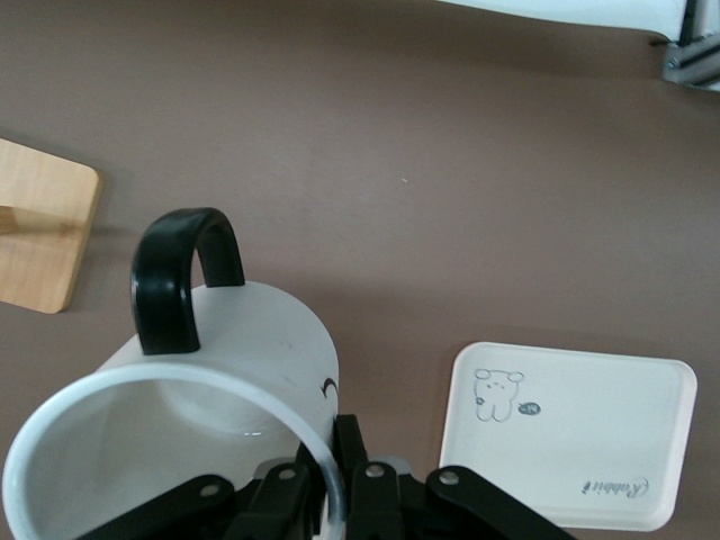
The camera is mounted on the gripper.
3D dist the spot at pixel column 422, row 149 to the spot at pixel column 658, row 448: 47 centimetres.
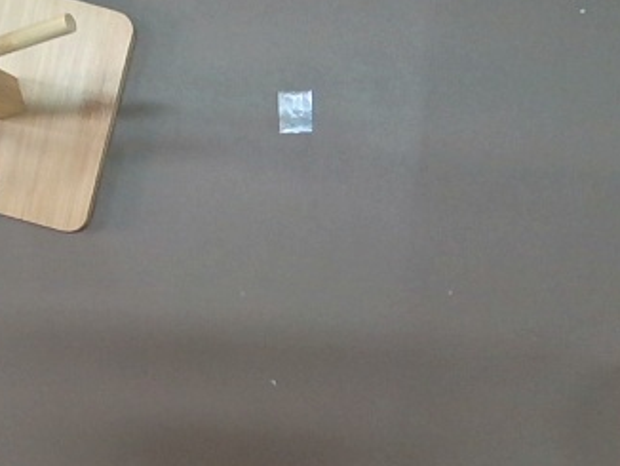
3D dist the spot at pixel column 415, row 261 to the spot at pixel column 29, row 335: 29 centimetres.
